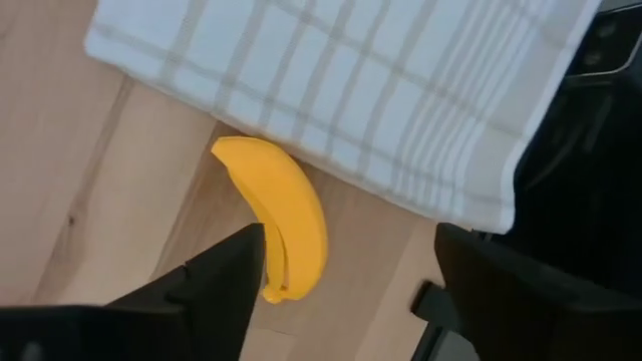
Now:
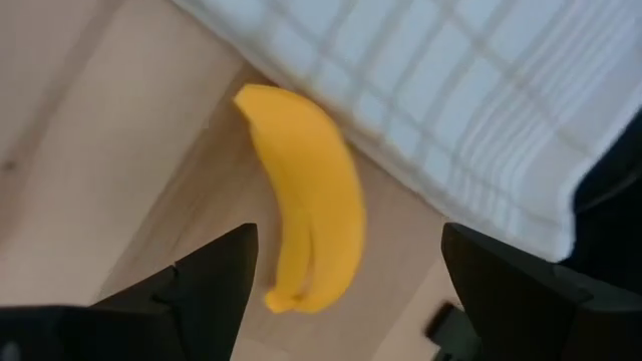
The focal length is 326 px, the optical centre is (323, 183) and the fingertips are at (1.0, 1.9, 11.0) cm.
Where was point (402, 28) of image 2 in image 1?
[331, 72]
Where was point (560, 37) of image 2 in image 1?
[465, 49]
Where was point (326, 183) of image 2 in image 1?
[287, 199]
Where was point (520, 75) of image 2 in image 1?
[439, 86]
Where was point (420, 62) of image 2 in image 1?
[351, 94]
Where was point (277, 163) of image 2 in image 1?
[250, 191]
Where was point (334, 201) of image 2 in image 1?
[296, 211]
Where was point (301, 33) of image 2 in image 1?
[250, 95]
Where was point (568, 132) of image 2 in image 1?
[497, 121]
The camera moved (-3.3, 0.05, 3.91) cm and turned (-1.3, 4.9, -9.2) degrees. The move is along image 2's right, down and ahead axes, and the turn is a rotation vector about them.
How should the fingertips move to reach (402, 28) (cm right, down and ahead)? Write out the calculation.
In image 1: (331, 72)
Lens distortion: small
Corrected for the turn = (331, 72) rotated by (1.3, -4.9, 9.2) degrees = (322, 64)
Parallax in x = 322 - 402 = -80 px
Pixels from centre = 322 - 323 = -1 px
Depth = (focal length * move right - pixels from centre * move ahead) / parallax = (326 * (-3.3) - (-1) * 3.91) / (-80) = (-1075.8 - (-3.91)) / (-80) = -1071.89 / (-80) = 13.4 cm
Right of the camera = (x - centre x) * depth / focal length = (402 - 323) * 13.4 / 326 = 3.2 cm
Down from the camera = (y - centre y) * depth / focal length = (28 - 183) * 13.4 / 326 = -6.4 cm
From the fingertips = (right, down, depth) - fingertips = (3.2, -6.4, 13.4) - (1.0, 1.9, 11.0) = (2.2, -8.3, 2.4) cm
If I closed now, would that point be between the fingertips? no
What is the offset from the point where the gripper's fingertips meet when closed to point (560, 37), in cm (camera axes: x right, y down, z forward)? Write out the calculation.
In image 1: (465, 49)
Lens distortion: small
Corrected for the turn = (465, 49) rotated by (1.3, -4.9, 9.2) degrees = (453, 67)
Parallax in x = 453 - 560 = -107 px
Pixels from centre = 453 - 323 = 130 px
Depth = (focal length * move right - pixels from centre * move ahead) / parallax = (326 * (-3.3) - 130 * 3.91) / (-107) = (-1075.8 - 508.3) / (-107) = -1584.1 / (-107) = 14.8 cm
Right of the camera ~ 10.9 cm
Down from the camera ~ -6.8 cm
From the fingertips = (right, down, depth) - fingertips = (10.9, -6.8, 14.8) - (1.0, 1.9, 11.0) = (9.9, -8.7, 3.8) cm
If I closed now, would that point be between the fingertips? no
